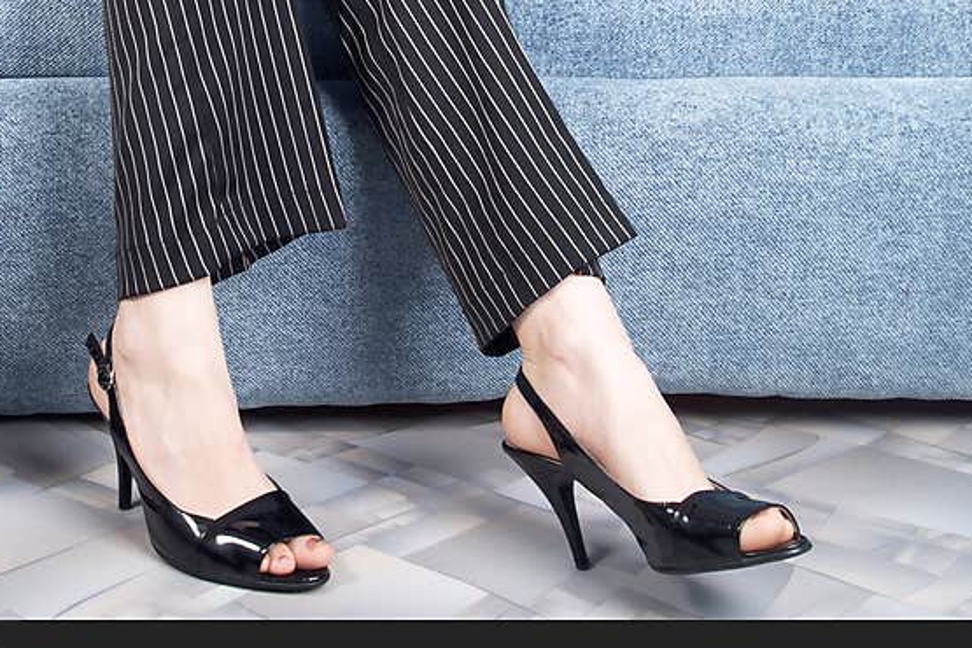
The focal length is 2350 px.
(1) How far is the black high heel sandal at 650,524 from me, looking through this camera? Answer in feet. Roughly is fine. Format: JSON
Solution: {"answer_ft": 5}
